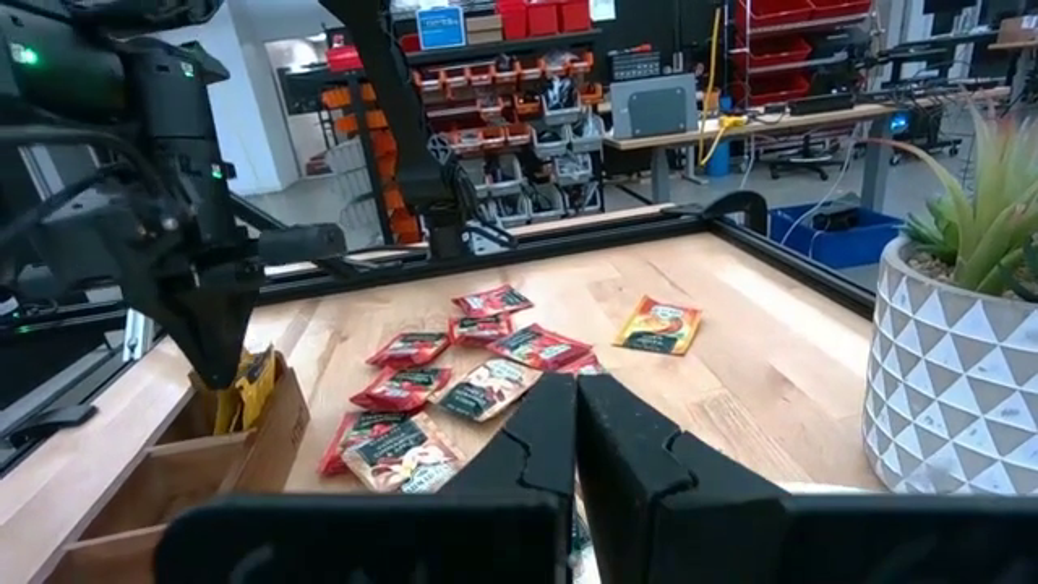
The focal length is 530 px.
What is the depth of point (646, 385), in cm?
41.2
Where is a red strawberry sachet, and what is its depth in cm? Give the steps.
Location: (498, 300)
Opposite edges: (462, 310), (522, 295)
Span in the image = √((522 - 462)² + (310 - 295)²) = 62 px
Physical span ≈ 7.2 cm
Distance from the camera = focal length · physical span / span in the image = 530 · 7.2 / 62 = 61.5 cm
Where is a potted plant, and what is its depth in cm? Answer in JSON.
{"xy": [949, 420], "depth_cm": 23.6}
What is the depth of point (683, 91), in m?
2.193
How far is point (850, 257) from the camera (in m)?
2.424
